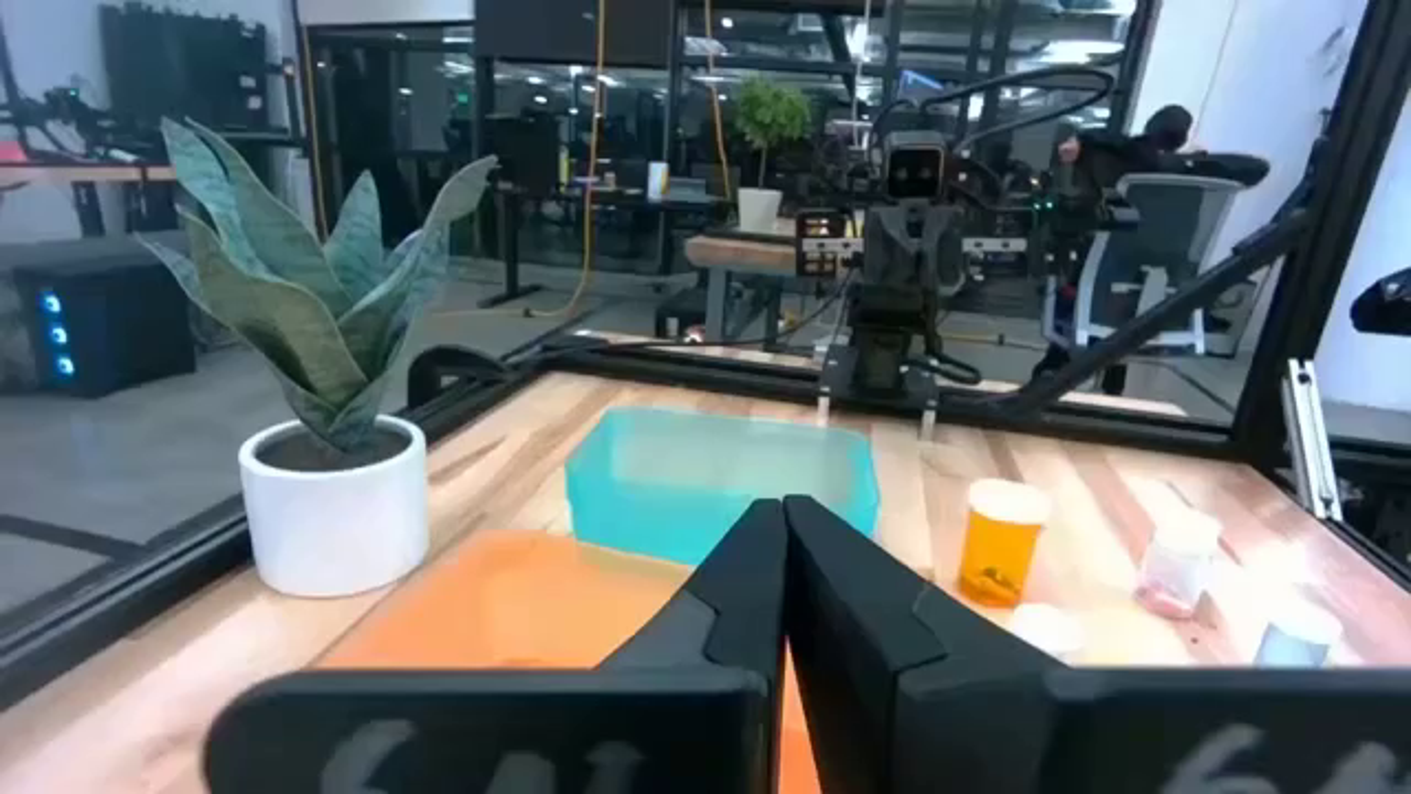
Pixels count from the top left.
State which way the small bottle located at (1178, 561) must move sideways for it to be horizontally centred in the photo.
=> Left.
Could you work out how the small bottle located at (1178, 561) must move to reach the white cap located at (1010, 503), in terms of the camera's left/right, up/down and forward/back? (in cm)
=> 10.4 centimetres to the left / 3.5 centimetres up / 0.6 centimetres back.
